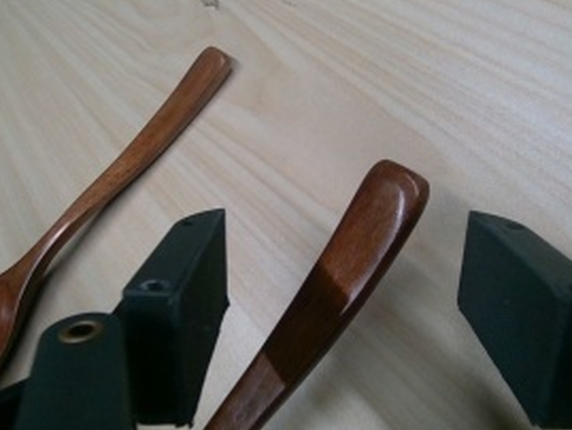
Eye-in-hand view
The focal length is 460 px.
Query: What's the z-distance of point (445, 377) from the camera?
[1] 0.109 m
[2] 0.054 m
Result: [1] 0.109 m
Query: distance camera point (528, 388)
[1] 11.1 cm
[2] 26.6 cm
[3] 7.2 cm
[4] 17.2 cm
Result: [3] 7.2 cm
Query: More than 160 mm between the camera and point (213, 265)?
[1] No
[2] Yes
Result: [1] No
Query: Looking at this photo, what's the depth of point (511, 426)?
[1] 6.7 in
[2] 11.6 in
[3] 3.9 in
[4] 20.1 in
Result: [3] 3.9 in
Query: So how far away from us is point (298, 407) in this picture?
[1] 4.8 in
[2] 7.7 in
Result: [1] 4.8 in
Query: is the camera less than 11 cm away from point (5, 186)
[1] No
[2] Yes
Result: [1] No
